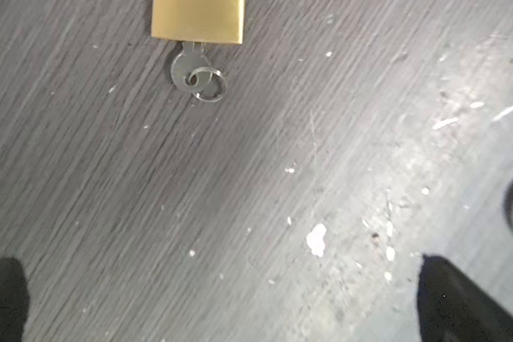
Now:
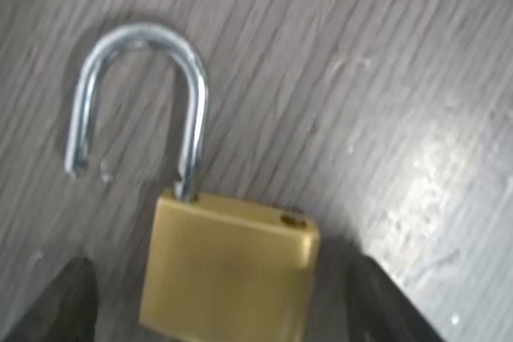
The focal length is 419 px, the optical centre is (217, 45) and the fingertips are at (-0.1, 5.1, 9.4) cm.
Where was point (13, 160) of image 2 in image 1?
out of view
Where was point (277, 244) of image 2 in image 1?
out of view
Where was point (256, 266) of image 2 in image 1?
out of view
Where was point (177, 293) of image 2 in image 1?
[171, 11]
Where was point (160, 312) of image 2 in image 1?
[162, 25]
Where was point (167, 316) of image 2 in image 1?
[167, 27]
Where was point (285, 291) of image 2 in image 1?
out of view
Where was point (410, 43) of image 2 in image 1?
out of view
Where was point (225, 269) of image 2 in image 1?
out of view
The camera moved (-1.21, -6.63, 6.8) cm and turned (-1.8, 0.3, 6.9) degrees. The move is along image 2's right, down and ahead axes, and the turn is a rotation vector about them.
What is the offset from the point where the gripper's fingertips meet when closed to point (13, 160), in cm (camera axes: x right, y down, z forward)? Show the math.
Match in image 1: out of view, so can't triangulate
Depth ≈ 9.8 cm
Right of the camera ≈ -4.8 cm
Down from the camera ≈ 2.5 cm
From the fingertips = (right, down, depth) − fingertips = (-4.8, 2.5, 9.8) − (-0.1, 5.1, 9.4) = (-4.7, -2.6, 0.4) cm
Between the fingers? no
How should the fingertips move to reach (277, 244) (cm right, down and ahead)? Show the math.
Match in image 1: out of view, so can't triangulate
Depth ≈ 8.7 cm
Right of the camera ≈ 1.2 cm
Down from the camera ≈ 3.8 cm
From the fingertips = (right, down, depth) − fingertips = (1.2, 3.8, 8.7) − (-0.1, 5.1, 9.4) = (1.3, -1.3, -0.7) cm
Between the fingers? maybe
